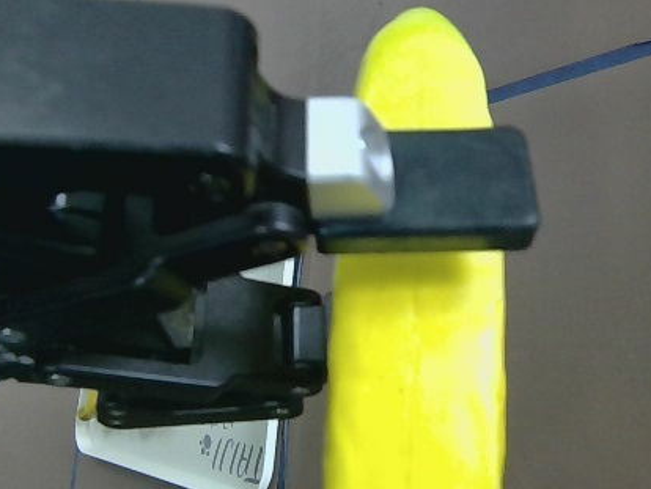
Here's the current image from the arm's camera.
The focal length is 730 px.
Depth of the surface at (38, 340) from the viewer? From the lens, the surface at (38, 340) is about 15.8 centimeters away.
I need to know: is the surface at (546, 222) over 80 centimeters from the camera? nope
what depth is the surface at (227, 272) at The camera is separated from the surface at (227, 272) by 13.1 centimeters.
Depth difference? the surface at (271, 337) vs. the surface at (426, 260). The front-to-back separation from the surface at (426, 260) back to the surface at (271, 337) is 6.3 centimeters.
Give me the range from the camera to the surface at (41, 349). The distance from the camera to the surface at (41, 349) is 16.4 centimeters.
